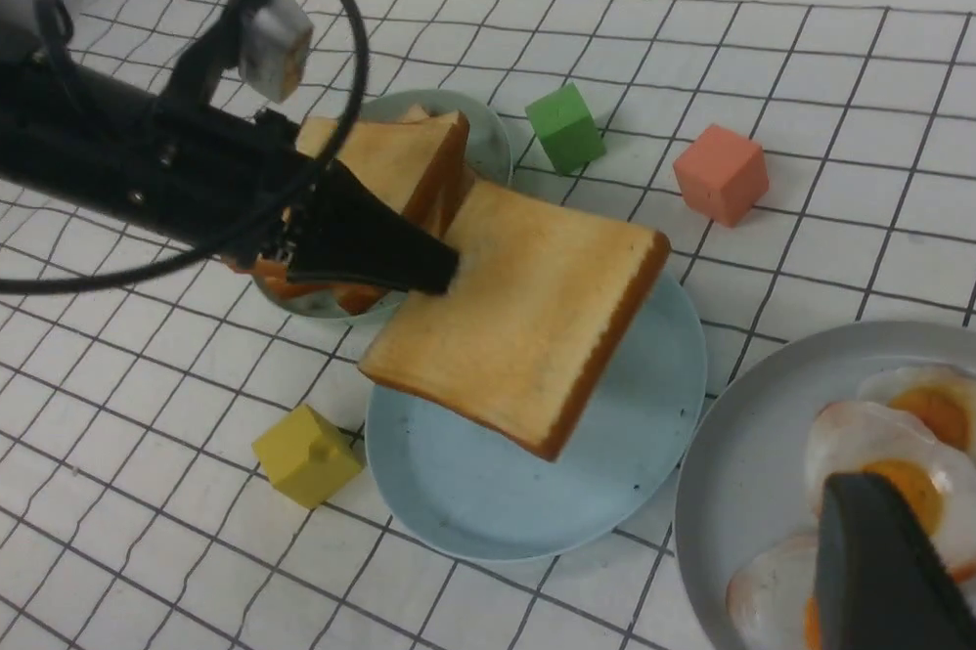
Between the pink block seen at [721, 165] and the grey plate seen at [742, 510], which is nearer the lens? the grey plate
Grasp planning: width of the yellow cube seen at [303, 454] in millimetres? 43 millimeters
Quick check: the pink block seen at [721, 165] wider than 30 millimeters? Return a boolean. true
